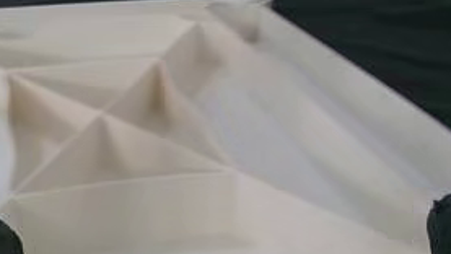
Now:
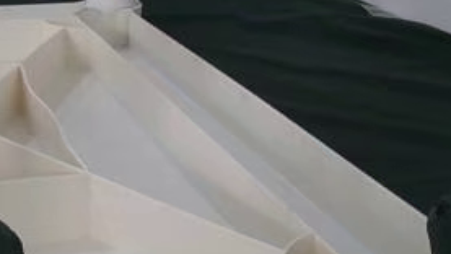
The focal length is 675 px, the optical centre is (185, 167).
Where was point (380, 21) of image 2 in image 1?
out of view
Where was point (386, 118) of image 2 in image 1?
out of view
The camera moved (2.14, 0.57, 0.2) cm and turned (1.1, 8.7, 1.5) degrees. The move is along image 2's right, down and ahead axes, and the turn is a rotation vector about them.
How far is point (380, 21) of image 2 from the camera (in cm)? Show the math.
Match in image 1: out of view, so can't triangulate
Depth ~ 68.9 cm
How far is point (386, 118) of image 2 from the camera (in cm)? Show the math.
Match in image 1: out of view, so can't triangulate
Depth ~ 47.7 cm
